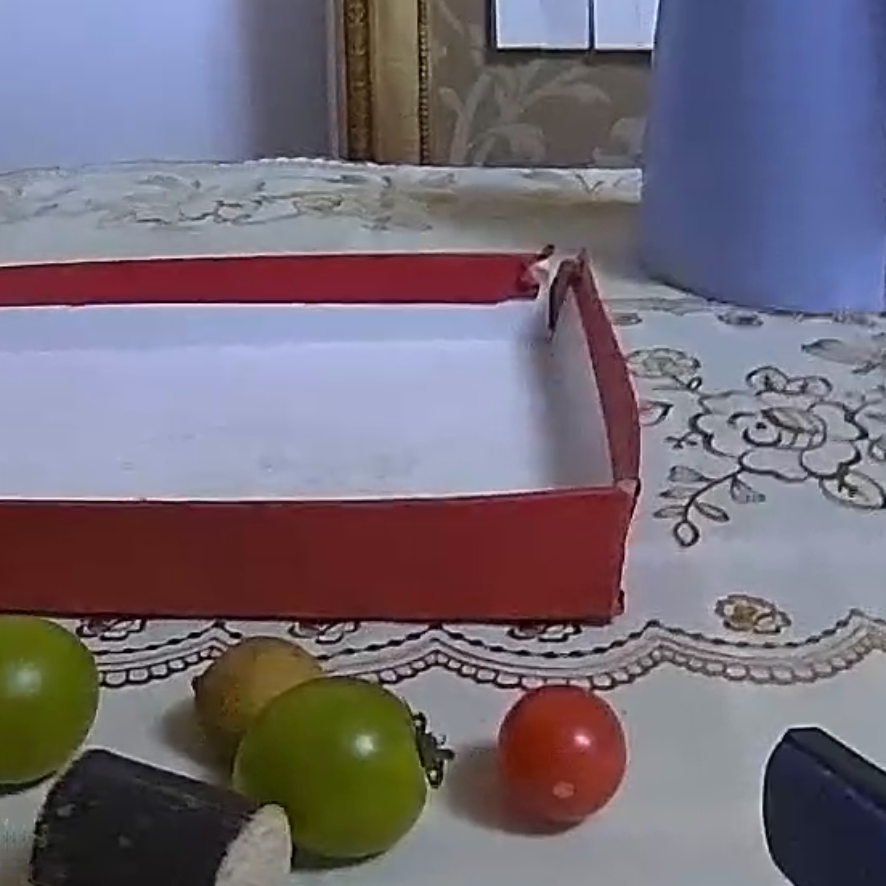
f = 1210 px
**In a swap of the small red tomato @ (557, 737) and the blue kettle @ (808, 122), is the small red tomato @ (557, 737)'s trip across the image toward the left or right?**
Right.

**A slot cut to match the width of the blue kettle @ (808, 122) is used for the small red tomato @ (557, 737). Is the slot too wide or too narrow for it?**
Too wide.

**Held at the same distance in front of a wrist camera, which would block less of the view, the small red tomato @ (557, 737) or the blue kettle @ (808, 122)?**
The small red tomato.

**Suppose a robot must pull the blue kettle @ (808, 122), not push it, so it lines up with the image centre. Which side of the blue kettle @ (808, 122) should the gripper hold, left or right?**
Left.

